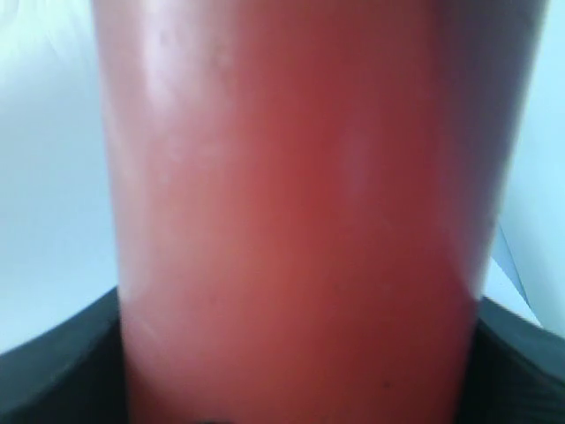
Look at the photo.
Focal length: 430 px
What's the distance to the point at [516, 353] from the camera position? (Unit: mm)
Estimated at 73 mm.
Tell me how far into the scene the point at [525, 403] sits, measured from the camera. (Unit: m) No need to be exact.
Roughly 0.07 m from the viewpoint.
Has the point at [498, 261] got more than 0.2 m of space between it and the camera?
Yes
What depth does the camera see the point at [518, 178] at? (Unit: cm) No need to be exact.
It's about 40 cm away.
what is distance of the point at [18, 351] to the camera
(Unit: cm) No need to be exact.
7 cm.
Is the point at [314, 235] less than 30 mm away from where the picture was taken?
No
